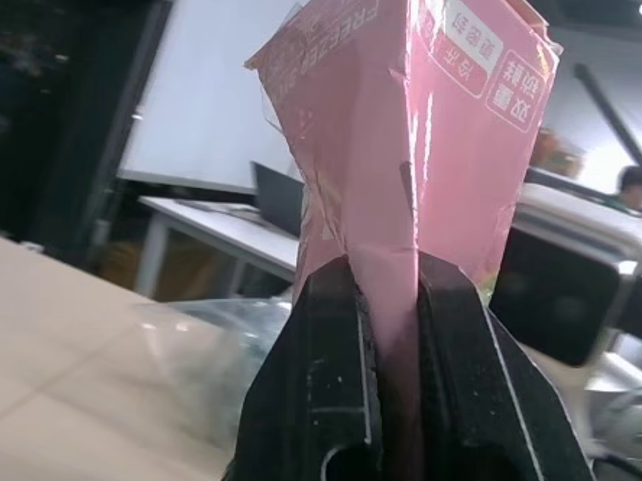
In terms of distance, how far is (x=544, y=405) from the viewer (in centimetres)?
6.3

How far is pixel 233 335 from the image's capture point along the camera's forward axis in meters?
0.535

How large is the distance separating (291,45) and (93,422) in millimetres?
383

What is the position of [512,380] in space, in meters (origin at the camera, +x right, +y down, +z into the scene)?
(0.022, 0.016, 0.064)

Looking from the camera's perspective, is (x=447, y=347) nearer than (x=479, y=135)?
Yes

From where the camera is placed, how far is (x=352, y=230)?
81 millimetres

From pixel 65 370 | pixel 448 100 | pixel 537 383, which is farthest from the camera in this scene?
pixel 65 370

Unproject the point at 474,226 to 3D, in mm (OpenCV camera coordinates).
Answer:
(28, -3, 103)

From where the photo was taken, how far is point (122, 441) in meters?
0.405

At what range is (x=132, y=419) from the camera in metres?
0.439

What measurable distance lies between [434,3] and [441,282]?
0.165 feet

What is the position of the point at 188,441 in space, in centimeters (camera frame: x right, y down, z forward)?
(-10.2, 15.5, 43.7)

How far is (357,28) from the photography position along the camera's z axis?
0.094 metres

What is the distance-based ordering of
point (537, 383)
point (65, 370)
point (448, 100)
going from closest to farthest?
point (537, 383)
point (448, 100)
point (65, 370)

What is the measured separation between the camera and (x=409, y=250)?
0.252 ft

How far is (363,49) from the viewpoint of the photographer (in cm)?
9.1

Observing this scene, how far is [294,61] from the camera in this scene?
0.112m

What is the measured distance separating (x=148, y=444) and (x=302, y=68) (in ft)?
1.237

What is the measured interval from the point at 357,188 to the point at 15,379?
438 millimetres

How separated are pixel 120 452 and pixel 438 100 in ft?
1.228

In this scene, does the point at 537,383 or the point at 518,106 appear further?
the point at 518,106

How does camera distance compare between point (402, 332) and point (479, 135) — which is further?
point (479, 135)

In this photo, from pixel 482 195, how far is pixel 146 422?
40.4 centimetres
